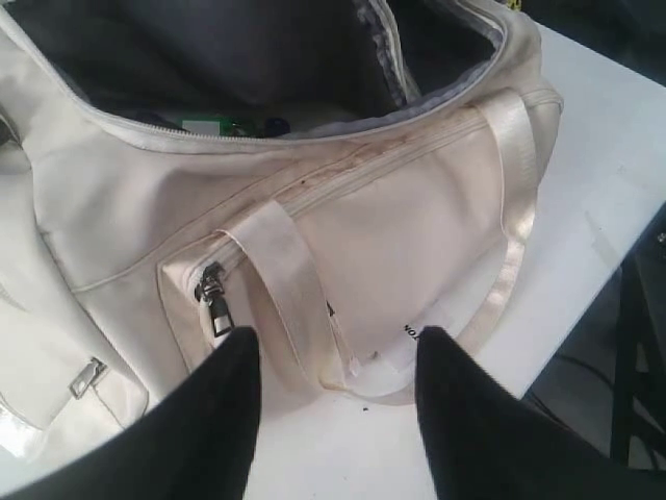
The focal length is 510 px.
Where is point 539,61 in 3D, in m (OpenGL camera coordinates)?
(0.164, 0.130, -0.408)

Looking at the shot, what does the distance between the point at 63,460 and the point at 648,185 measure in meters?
0.585

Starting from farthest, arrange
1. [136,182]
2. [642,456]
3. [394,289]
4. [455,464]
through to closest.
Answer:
[642,456] → [394,289] → [136,182] → [455,464]

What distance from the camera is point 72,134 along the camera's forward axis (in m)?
0.218

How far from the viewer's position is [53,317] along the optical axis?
0.208 m

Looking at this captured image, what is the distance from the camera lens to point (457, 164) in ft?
1.243

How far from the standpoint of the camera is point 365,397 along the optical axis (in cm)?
36.5

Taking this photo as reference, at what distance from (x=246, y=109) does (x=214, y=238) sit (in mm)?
227

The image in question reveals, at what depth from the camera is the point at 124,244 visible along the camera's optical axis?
8.37 inches

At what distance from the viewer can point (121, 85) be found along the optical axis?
16.23 inches

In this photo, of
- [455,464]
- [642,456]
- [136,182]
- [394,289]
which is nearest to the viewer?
[455,464]

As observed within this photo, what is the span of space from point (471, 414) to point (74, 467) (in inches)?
2.22

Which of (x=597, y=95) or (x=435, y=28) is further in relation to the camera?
(x=597, y=95)

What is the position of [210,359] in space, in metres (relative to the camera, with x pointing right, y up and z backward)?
(-0.023, -0.025, -0.098)

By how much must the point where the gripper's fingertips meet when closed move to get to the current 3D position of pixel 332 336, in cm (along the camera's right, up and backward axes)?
(-0.1, -3.5, -19.0)

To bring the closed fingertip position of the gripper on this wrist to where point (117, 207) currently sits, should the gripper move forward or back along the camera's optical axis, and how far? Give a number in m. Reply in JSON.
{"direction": "forward", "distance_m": 0.090}

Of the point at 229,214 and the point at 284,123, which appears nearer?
the point at 229,214

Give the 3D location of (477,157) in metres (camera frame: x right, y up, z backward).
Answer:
(0.109, 0.052, -0.385)

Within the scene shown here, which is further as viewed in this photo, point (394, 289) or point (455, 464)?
point (394, 289)

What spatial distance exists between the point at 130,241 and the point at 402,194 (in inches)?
7.34

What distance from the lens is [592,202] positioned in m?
0.533

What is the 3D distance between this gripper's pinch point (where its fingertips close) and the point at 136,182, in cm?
13.4

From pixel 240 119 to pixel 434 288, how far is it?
21.2 cm

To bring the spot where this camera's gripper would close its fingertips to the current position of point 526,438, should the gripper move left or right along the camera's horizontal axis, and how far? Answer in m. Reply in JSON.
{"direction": "right", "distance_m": 0.026}

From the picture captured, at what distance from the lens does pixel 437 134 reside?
1.194ft

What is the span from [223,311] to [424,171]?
0.184 metres

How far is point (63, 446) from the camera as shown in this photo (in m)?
0.285
